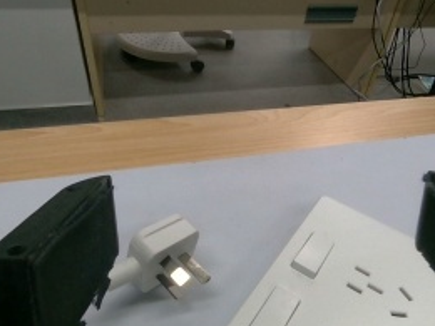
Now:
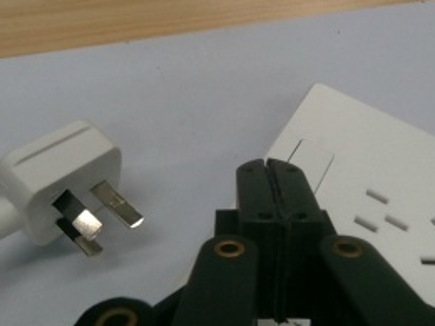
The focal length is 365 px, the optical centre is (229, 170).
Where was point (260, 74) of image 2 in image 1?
[285, 187]
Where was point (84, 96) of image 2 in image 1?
[166, 197]
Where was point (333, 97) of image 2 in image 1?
[334, 206]
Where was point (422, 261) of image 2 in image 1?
[391, 314]
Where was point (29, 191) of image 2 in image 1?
[151, 253]
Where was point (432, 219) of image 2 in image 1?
[400, 288]
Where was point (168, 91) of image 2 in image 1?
[221, 196]
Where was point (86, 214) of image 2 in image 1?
[179, 271]
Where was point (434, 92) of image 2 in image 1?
[411, 204]
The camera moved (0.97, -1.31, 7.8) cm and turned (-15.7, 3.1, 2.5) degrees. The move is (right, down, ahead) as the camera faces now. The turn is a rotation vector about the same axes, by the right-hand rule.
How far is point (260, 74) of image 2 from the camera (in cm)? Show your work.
Same point in image 1: (285, 187)
Lens distortion: small
Corrected for the turn = (285, 187) rotated by (15.7, -3.1, -2.5) degrees = (264, 84)
Disparity in y = 84 - 74 = 10 px
Pixels from centre = 84 - 170 = -86 px
Depth = (focal length * move down - pixels from centre * move ahead) / disparity = (365 * (-1.31) - (-86) * 7.8) / 10 = (-478.15 - (-670.8)) / 10 = 192.65 / 10 = 19.3 cm
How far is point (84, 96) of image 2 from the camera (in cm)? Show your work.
Same point in image 1: (166, 197)
Lens distortion: small
Corrected for the turn = (166, 197) rotated by (15.7, -3.1, -2.5) degrees = (143, 99)
Disparity in x = 143 - 84 = 59 px
Pixels from centre = 143 - 229 = -86 px
Depth = (focal length * move right - pixels from centre * move ahead) / disparity = (365 * 0.97 - (-86) * 7.8) / 59 = (354.05 - (-670.8)) / 59 = 1024.85 / 59 = 17.4 cm
